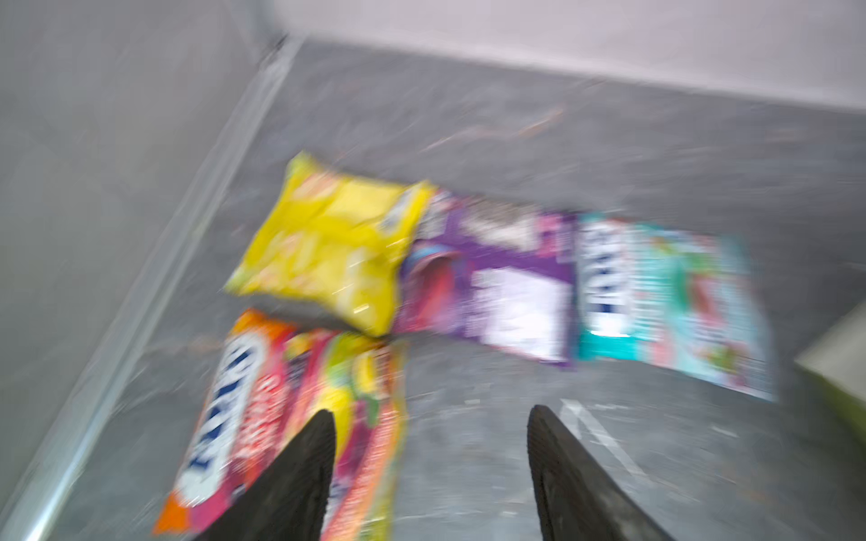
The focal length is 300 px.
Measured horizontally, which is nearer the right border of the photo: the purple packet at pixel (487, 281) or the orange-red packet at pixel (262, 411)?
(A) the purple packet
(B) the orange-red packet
(A)
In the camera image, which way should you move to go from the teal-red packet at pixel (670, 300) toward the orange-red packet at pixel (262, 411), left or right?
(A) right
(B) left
(B)
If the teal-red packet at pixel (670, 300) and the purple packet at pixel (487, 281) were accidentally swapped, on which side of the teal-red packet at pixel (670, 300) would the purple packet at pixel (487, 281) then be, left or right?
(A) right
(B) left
(A)
